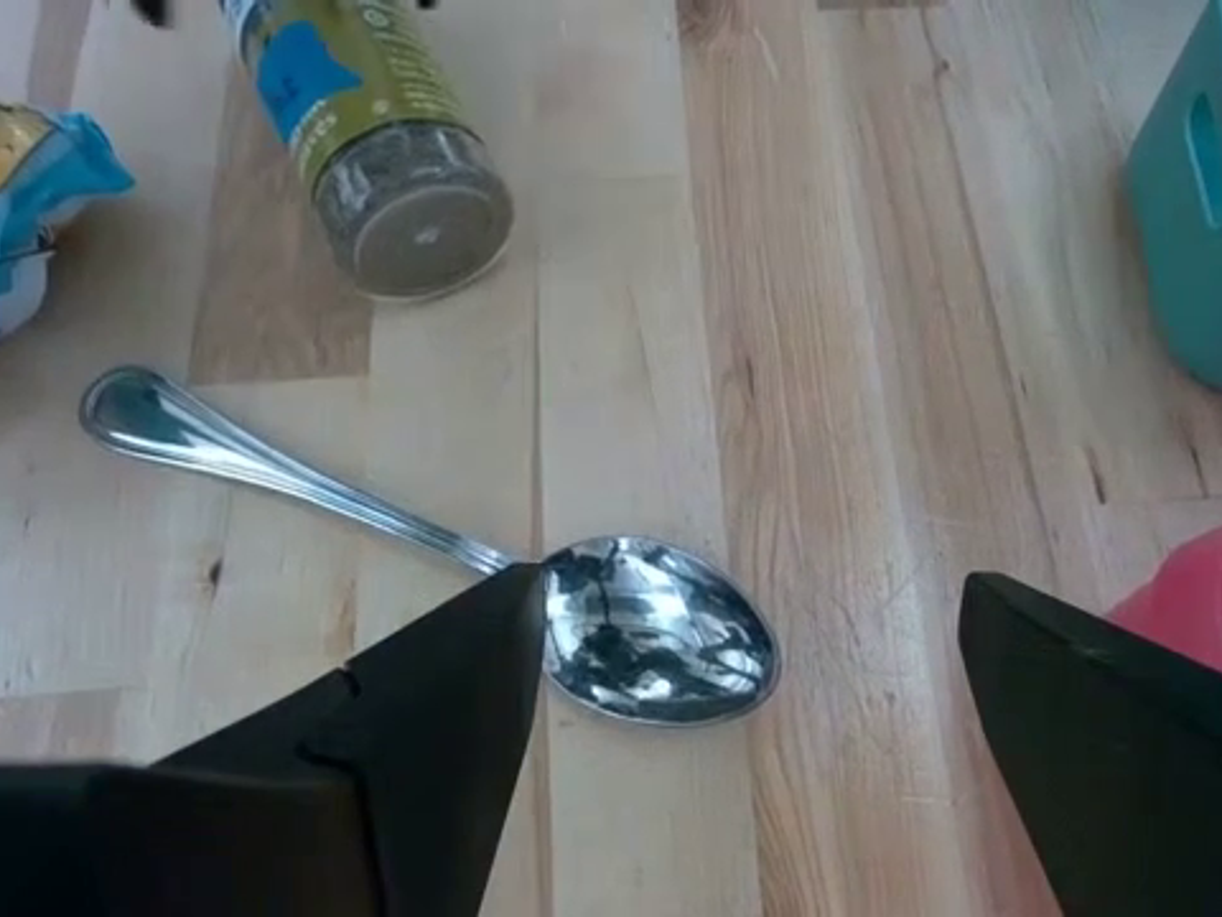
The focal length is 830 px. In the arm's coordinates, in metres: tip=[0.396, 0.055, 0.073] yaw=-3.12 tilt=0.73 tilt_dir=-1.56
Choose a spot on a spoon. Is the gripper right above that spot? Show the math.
Spoon: at (660, 648)
Where the gripper would land: (728, 667)
Error right in the image ≈ -0.015 m
Error up in the image ≈ 0.004 m
Image right, in the arm's axes = (cos(yaw), sin(yaw)) = (cos(-3.12), sin(-3.12)) = (-1.000, -0.022)
Image up, in the arm's axes = (-sin(yaw), cos(yaw)) = (0.022, -1.000)
Move = error right × image right + error up × image up = -0.015 × (-1.000, -0.022) + 0.004 × (0.022, -1.000) = (0.015, -0.004) m
Goal = tip + move = (0.396, 0.055) + (0.015, -0.004) = (0.411, 0.051) m
Distance to move = √(0.015² + (-0.004)²) = 0.016 m
Lined up (within 0.02 m)? 0.016 < 0.02, so yes
